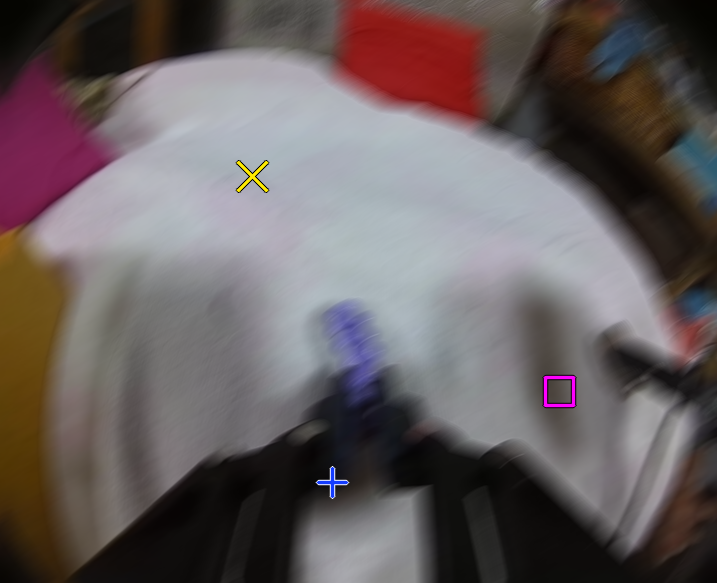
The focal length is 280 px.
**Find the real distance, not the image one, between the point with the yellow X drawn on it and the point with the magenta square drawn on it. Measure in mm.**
264

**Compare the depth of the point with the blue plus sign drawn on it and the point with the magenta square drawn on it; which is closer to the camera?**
point with the blue plus sign drawn on it

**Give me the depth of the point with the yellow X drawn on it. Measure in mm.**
183

